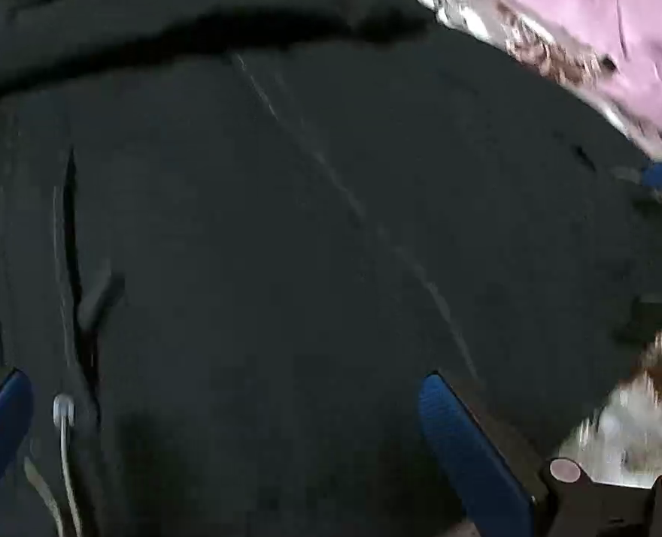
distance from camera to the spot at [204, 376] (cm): 16
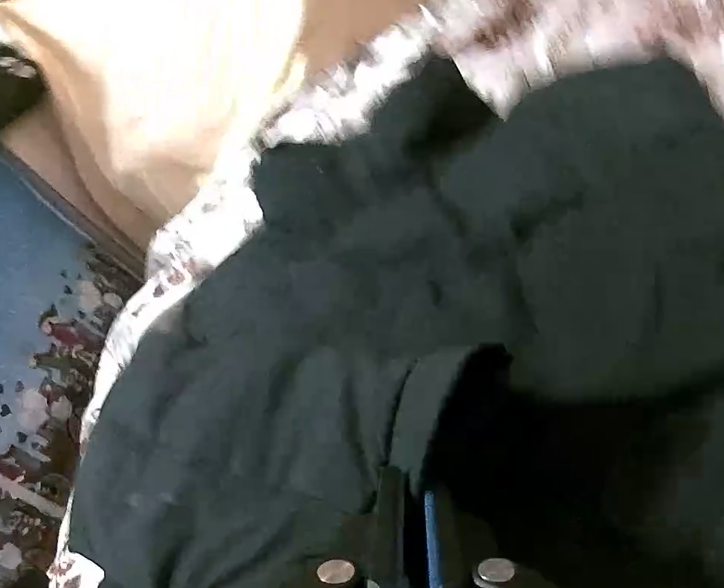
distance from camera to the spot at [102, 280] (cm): 117
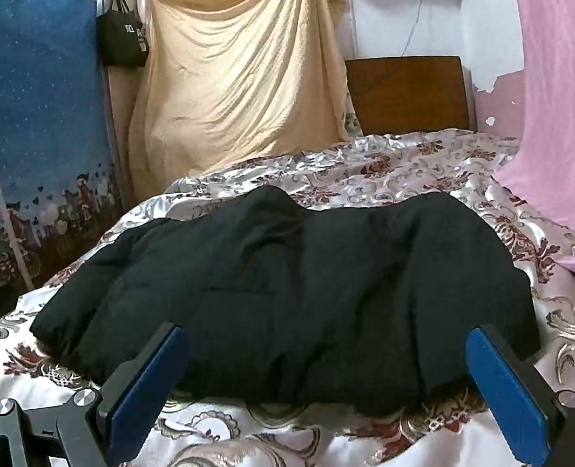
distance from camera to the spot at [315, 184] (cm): 99
